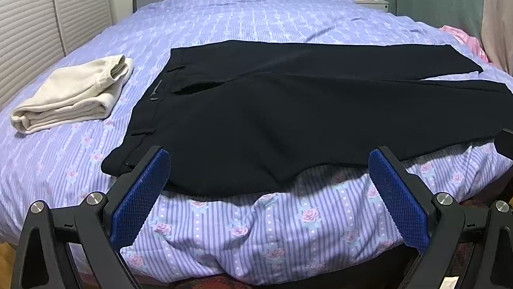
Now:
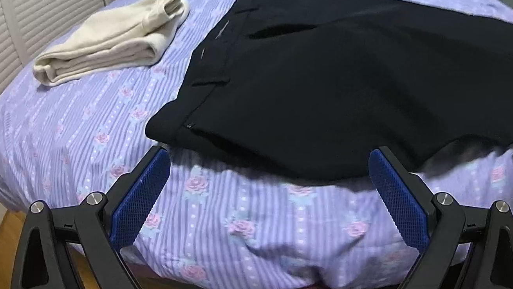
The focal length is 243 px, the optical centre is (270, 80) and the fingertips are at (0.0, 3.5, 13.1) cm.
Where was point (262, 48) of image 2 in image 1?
[182, 103]
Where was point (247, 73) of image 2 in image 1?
[168, 125]
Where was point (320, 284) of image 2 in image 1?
[226, 274]
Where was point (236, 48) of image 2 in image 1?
[163, 104]
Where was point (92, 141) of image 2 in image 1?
[65, 176]
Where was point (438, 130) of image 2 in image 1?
[296, 160]
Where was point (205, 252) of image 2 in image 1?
[141, 244]
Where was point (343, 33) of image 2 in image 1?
[240, 88]
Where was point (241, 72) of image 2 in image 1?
[164, 125]
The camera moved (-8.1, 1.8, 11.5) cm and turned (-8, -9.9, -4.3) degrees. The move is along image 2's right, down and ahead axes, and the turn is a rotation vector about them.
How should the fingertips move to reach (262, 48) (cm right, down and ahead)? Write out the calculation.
Match in image 1: (182, 103)
Lens distortion: too large to triangulate
Depth by eye ≈ 34.1 cm
Right of the camera = (x − centre x) × depth ÷ focal length = (262 − 270) × 34.1 ÷ 243 = -1.1 cm
Down from the camera = (y − centre y) × depth ÷ focal length = (48 − 80) × 34.1 ÷ 243 = -4.5 cm
Offset = (right, down, depth) − fingertips = (-1.1, -4.5, 34.1) − (0.0, 3.5, 13.1) = (-1.1, -8.0, 21.0) cm
Would the fingertips close on that exact spot? no
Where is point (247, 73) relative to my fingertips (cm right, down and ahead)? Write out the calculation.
Match in image 1: (168, 125)
Lens distortion: too large to triangulate
Depth by eye ≈ 29.8 cm
Right of the camera = (x − centre x) × depth ÷ focal length = (247 − 270) × 29.8 ÷ 243 = -2.8 cm
Down from the camera = (y − centre y) × depth ÷ focal length = (73 − 80) × 29.8 ÷ 243 = -0.9 cm
Offset = (right, down, depth) − fingertips = (-2.8, -0.9, 29.8) − (0.0, 3.5, 13.1) = (-2.8, -4.4, 16.7) cm
Would the fingertips close on that exact spot? no
